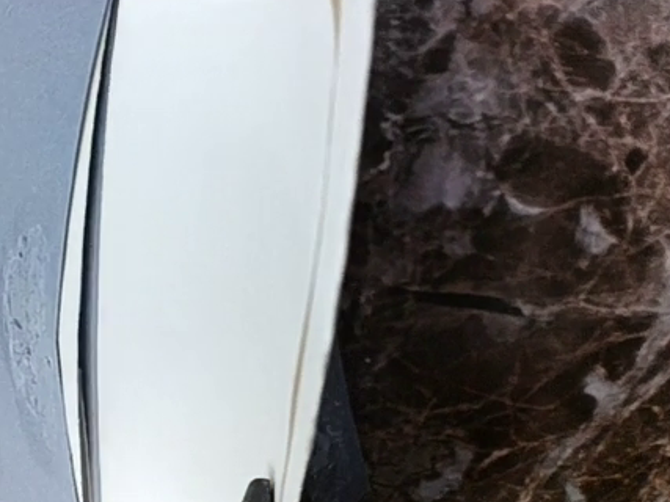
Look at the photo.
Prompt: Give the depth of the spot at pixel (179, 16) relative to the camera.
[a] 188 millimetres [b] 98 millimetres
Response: [b]

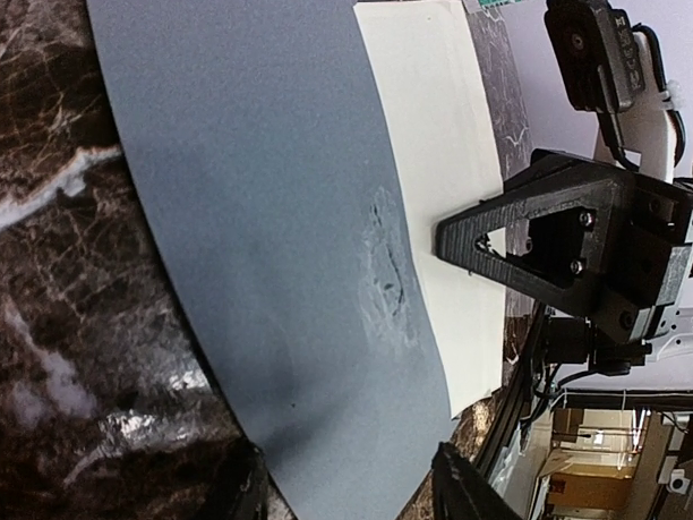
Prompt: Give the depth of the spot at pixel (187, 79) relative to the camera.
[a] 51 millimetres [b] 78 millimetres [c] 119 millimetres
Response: [b]

